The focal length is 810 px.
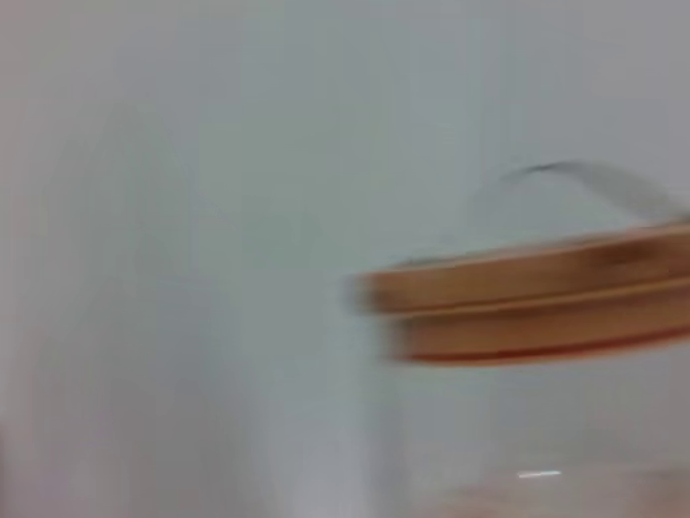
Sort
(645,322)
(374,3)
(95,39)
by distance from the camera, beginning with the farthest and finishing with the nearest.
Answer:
1. (95,39)
2. (374,3)
3. (645,322)

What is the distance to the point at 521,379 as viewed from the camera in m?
0.41

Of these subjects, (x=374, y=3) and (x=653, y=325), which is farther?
(x=374, y=3)

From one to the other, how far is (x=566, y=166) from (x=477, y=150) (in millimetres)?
46

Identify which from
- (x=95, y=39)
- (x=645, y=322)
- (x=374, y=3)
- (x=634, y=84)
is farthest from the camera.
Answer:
(x=95, y=39)

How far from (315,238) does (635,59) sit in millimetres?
229

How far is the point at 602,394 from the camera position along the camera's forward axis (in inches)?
15.02

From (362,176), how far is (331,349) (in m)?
0.13

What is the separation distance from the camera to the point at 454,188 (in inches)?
16.29

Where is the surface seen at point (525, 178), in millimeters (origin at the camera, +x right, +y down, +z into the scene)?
(85, -38, 382)

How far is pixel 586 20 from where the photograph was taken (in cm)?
34.4

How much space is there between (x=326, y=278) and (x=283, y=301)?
0.181 ft

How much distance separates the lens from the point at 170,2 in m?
0.54

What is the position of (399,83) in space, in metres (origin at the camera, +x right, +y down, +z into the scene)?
(0.028, -0.090, 0.414)

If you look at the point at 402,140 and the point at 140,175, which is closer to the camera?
the point at 402,140

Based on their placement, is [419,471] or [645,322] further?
[419,471]

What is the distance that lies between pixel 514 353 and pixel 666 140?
0.451ft

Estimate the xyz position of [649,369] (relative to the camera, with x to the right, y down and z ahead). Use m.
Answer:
(0.135, 0.049, 0.365)

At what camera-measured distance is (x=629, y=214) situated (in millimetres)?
355

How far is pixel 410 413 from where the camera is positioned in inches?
19.05

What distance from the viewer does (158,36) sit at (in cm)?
55.7

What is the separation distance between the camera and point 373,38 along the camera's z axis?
41.8cm

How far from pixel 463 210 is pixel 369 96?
0.264ft
